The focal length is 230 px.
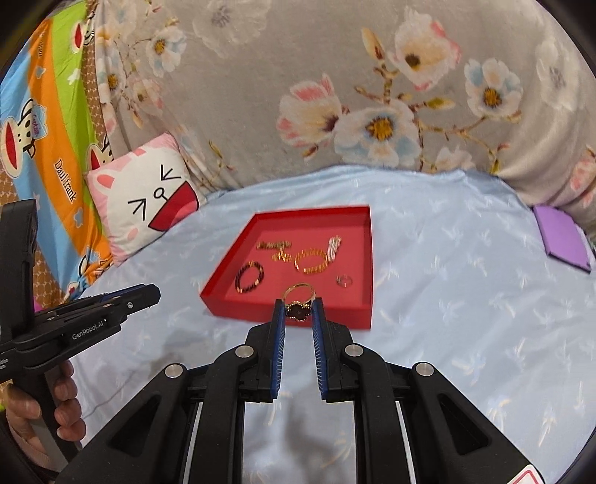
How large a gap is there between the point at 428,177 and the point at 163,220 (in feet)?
2.50

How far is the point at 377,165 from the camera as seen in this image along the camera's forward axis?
1.872 ft

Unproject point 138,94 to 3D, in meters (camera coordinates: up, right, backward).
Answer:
(0.528, -0.544, -0.502)

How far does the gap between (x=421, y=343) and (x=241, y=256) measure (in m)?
0.34

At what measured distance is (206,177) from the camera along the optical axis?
73.5 centimetres

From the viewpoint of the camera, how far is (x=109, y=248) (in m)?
0.57

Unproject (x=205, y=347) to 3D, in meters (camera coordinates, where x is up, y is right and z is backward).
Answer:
(-0.142, -0.138, -0.297)

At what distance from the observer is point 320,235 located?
1.510 ft

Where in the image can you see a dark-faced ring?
[298,303]

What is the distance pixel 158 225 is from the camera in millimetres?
602

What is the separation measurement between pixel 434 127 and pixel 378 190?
0.734 ft

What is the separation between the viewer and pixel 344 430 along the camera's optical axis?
0.18m

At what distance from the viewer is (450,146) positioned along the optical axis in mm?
449

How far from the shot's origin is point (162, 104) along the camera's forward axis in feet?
1.75

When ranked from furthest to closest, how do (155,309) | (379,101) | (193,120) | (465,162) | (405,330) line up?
(193,120)
(465,162)
(379,101)
(155,309)
(405,330)

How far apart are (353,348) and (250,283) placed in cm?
33.3

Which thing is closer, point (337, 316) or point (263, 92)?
point (337, 316)
